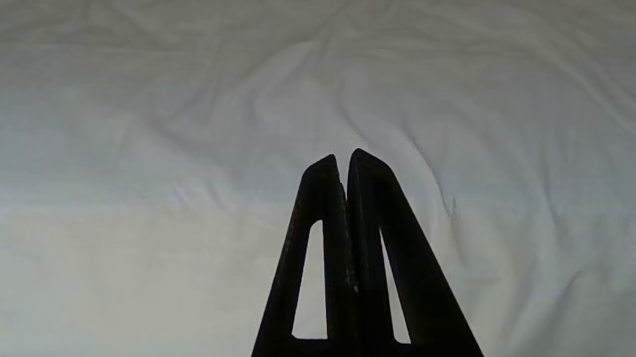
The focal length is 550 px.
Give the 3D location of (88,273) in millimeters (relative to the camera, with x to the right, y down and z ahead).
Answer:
(-179, 74, 418)

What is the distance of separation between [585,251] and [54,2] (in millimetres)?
528

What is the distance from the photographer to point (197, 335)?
450 mm

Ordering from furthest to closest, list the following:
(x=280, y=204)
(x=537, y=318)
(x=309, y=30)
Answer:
(x=309, y=30), (x=537, y=318), (x=280, y=204)

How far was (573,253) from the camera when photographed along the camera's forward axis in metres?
0.392

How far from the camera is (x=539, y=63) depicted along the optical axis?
45.3 centimetres

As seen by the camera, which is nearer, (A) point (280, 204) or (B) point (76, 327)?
(A) point (280, 204)

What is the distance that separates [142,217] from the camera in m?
0.392

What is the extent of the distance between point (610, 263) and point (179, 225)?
0.308 meters

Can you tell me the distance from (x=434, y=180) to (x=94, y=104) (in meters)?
0.264

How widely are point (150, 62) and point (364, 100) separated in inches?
7.26

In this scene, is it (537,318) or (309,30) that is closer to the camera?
(537,318)

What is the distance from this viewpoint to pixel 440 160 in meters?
0.391

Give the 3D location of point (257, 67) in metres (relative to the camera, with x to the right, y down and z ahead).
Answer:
(-0.049, -0.089, 0.447)

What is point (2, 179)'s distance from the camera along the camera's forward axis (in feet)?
1.301

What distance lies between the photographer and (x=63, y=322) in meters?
0.451

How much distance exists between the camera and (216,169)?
0.391 metres

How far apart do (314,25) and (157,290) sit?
0.266 meters

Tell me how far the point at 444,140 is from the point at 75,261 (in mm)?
292

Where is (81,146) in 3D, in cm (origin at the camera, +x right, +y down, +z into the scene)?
(-17.6, -2.3, 40.3)

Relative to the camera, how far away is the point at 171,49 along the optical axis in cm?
47.4

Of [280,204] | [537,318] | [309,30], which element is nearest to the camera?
[280,204]
